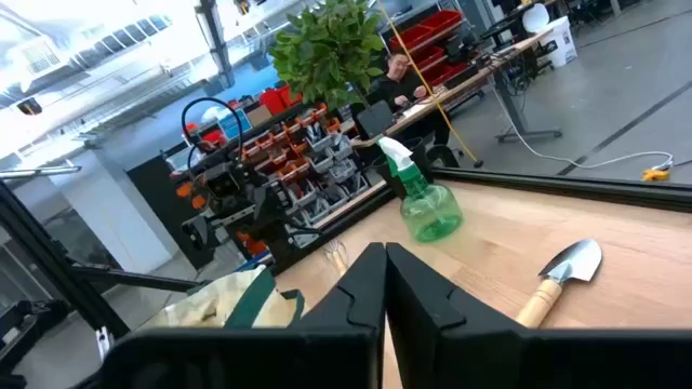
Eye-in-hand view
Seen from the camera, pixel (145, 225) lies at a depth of 183 in.
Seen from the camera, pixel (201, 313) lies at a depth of 16 in.
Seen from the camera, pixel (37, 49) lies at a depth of 133 in.
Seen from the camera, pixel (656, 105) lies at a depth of 96 in.
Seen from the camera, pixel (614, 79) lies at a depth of 130 in.
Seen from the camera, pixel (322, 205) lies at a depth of 100 in.
